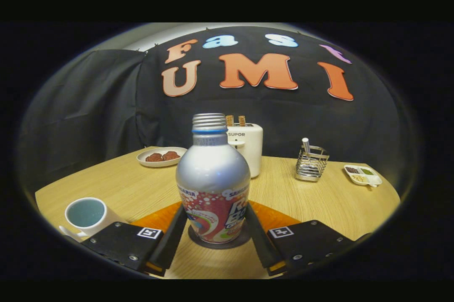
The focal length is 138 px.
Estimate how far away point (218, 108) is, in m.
0.653
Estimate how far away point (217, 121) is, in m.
0.102
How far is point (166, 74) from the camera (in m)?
0.674
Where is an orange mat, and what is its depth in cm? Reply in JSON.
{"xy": [151, 221], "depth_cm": 9.7}
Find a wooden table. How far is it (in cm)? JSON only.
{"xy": [128, 184], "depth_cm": 35.4}
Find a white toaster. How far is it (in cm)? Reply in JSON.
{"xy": [249, 146], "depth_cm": 32.6}
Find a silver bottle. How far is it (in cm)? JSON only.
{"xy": [212, 181], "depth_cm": 9.7}
